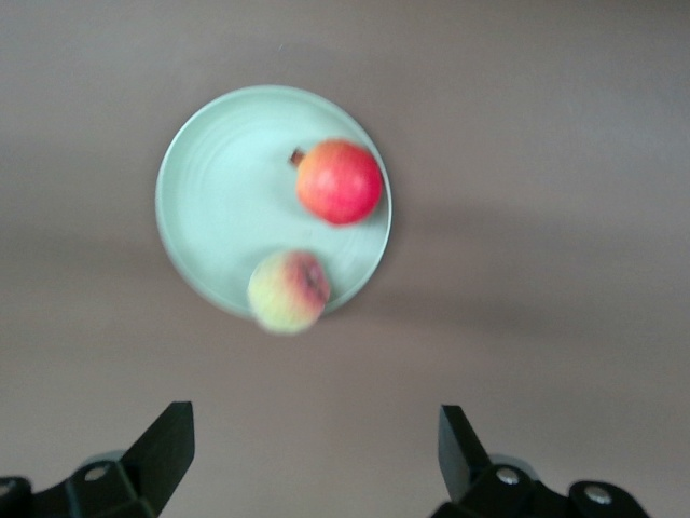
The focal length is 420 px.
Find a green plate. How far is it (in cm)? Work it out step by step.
Location: (229, 209)
Edges: (157, 207), (389, 192)
Apparent size = √((389 - 157)² + (207 - 192)²) = 232 px
True size ≈ 22.1 cm
Distance = focal length × true size / apparent size = 420 × 22.1 / 232 = 40.0 cm
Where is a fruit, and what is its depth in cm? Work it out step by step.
Location: (288, 290)
Edges: (273, 253), (303, 330)
Apparent size = √((303 - 273)² + (330 - 253)²) = 83 px
True size ≈ 7.8 cm
Distance = focal length × true size / apparent size = 420 × 7.8 / 83 = 39.5 cm
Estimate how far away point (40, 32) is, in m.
0.377
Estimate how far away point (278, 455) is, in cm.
50.2
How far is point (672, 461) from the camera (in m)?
0.501
